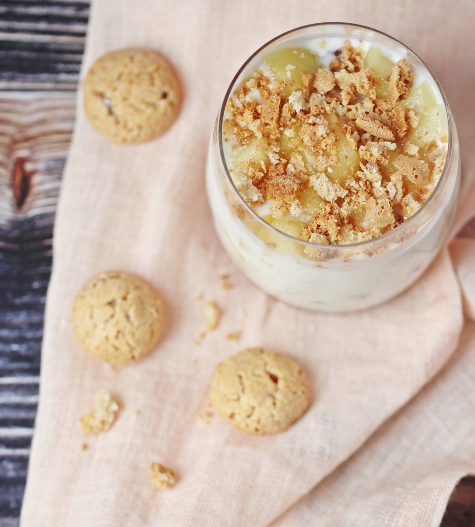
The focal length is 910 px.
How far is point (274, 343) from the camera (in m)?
0.369
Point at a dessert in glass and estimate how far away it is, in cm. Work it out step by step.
Location: (332, 166)
Edge pixels: (328, 310), (339, 23)
Size in the image = sqrt((339 - 328)^2 + (310 - 23)^2) = 287 px
Actual size: about 9.7 cm
Distance from the camera = focal length * actual size / size in the image = 910 * 9.7 / 287 = 30.8 cm
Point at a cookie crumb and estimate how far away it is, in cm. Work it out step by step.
Location: (99, 414)
Edge pixels: (86, 435), (110, 395)
Size in the image = sqrt((110 - 86)^2 + (435 - 395)^2) = 47 px
Actual size: about 1.8 cm
Distance from the camera = focal length * actual size / size in the image = 910 * 1.8 / 47 = 34.9 cm
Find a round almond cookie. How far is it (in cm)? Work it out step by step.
Location: (259, 391)
Edge pixels: (210, 386), (308, 397)
Size in the image = sqrt((308 - 210)^2 + (397 - 386)^2) = 99 px
Actual size: about 3.8 cm
Distance from the camera = focal length * actual size / size in the image = 910 * 3.8 / 99 = 34.9 cm
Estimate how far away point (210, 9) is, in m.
0.370
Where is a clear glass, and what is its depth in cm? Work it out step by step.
Location: (330, 263)
Edge pixels: (309, 27), (341, 309)
Size in the image = sqrt((341 - 309)^2 + (309 - 27)^2) = 284 px
Actual size: about 9.9 cm
Distance from the camera = focal length * actual size / size in the image = 910 * 9.9 / 284 = 31.7 cm
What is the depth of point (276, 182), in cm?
29.7
